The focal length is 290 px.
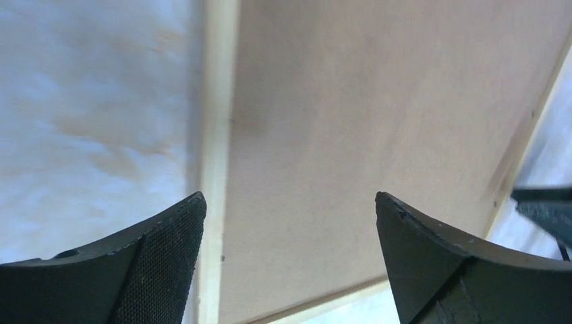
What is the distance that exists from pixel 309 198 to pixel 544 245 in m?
0.649

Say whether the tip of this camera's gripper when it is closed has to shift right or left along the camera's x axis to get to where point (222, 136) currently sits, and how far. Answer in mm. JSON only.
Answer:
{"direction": "left", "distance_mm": 43}

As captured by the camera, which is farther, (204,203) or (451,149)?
(451,149)

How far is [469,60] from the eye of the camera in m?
0.268

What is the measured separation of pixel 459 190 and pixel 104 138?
1.196 ft

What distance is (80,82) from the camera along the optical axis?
0.139 meters

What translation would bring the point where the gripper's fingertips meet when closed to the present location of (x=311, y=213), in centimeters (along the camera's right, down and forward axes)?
(1.8, 2.4, 9.6)

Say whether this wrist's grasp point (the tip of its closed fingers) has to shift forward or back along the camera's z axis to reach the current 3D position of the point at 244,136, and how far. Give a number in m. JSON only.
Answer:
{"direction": "forward", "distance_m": 0.041}

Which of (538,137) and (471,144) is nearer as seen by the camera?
(471,144)

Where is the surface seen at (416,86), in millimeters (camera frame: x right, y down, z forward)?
(107, -65, 247)

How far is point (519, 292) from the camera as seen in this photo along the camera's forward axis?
55mm

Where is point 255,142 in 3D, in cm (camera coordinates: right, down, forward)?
(-2.3, -1.3, 19.5)

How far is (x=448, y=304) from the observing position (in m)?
0.078

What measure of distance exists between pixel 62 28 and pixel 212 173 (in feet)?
0.342

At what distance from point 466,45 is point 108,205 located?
307mm

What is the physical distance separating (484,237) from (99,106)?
514mm

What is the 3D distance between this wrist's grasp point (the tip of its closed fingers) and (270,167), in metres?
0.063

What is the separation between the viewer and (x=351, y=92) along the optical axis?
21.8 centimetres

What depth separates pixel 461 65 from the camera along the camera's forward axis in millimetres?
265

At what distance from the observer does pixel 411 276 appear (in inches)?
4.03

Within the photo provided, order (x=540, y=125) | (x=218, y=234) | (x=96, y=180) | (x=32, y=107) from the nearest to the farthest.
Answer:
(x=32, y=107) → (x=96, y=180) → (x=218, y=234) → (x=540, y=125)

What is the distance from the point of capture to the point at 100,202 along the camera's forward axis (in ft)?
0.535

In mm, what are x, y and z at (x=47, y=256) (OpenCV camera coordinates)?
(-135, 52, 160)

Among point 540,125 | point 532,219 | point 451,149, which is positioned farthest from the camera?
point 540,125

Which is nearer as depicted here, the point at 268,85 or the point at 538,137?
the point at 268,85

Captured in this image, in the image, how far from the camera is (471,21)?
25.0 centimetres

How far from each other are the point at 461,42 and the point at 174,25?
0.238 meters
